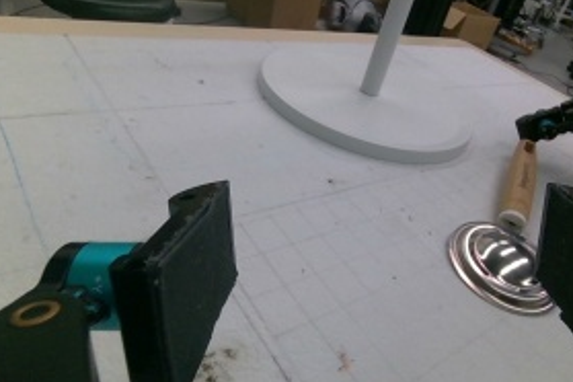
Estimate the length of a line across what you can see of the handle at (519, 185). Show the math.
Actual size ~ 2.5 cm
Endpoints: (503, 181), (535, 189)
Apparent size = sqrt((535 - 503)**2 + (189 - 181)**2) = 33 px
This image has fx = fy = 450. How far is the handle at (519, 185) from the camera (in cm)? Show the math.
Depth = focal length * actual size / apparent size = 450 * 2.5 / 33 = 34.1 cm
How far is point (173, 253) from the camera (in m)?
0.07
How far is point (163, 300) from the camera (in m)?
0.07
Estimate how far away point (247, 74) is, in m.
0.41
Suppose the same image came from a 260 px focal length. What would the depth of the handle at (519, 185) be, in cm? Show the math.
Depth = focal length * actual size / apparent size = 260 * 2.5 / 33 = 19.7 cm
